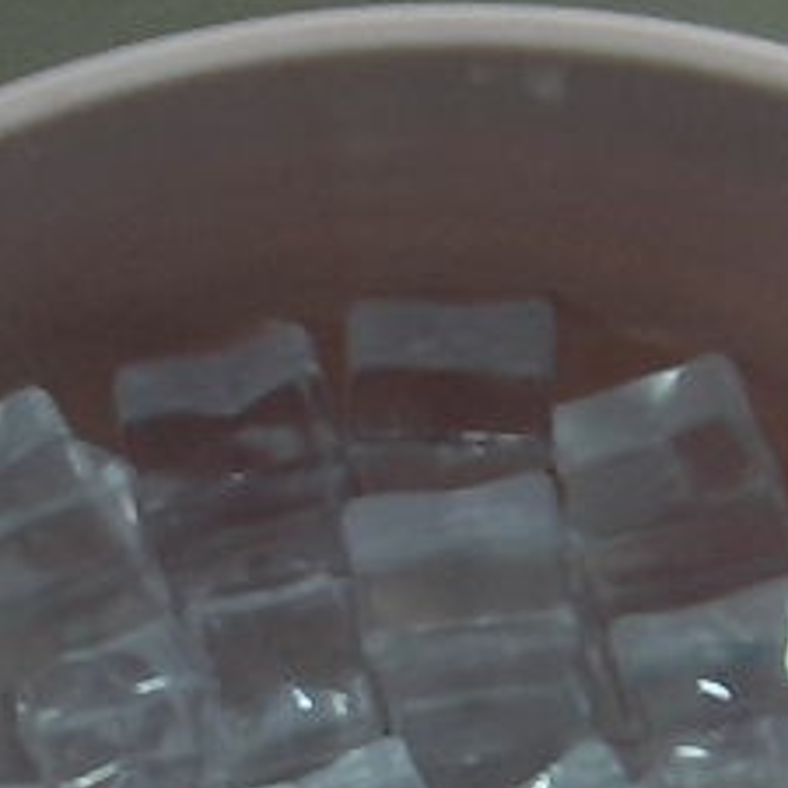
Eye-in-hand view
> The ice seen at (450,379): how wide, in centimeters? Roughly is fine. Leave out the unit.
2
> Estimate the distance from the camera to the ice seen at (450,379). Measure in centimeters. Roughly is fine. Leave out the unit.
18
